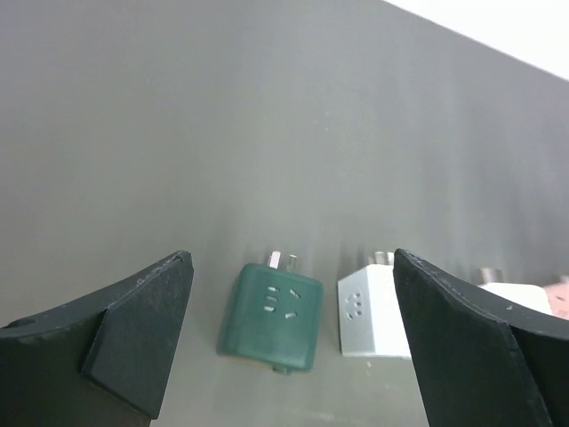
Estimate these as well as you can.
2cm of clearance, enough for the green plug cube?
No.
